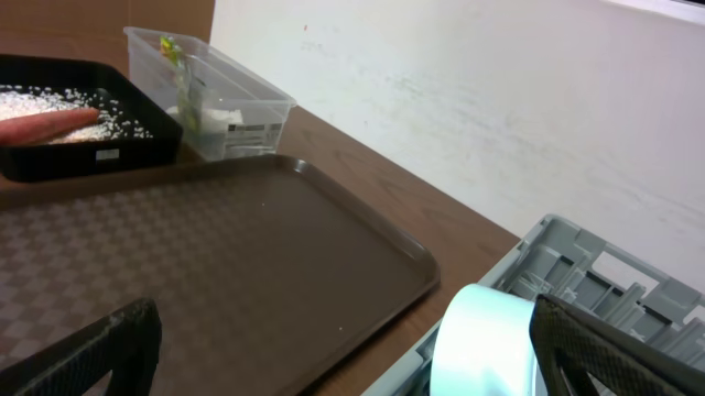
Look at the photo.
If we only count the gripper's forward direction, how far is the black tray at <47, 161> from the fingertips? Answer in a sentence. The forward offset of the black tray at <47, 161> from the gripper's fingertips along the tool axis is 26.1 centimetres.
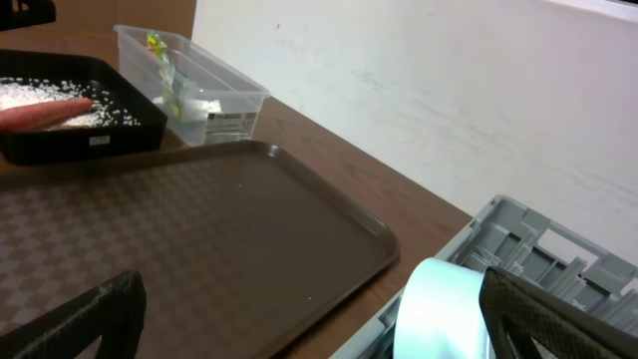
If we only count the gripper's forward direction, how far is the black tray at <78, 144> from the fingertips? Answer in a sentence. The forward offset of the black tray at <78, 144> from the gripper's fingertips along the tool axis is 28.4 centimetres.
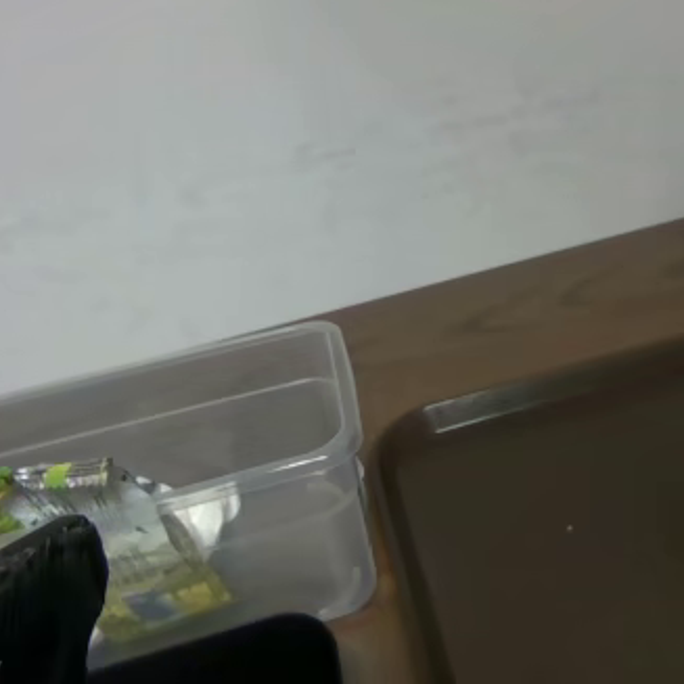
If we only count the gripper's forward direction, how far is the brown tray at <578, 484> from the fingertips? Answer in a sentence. The forward offset of the brown tray at <578, 484> from the gripper's fingertips along the tool axis is 21.8 centimetres.
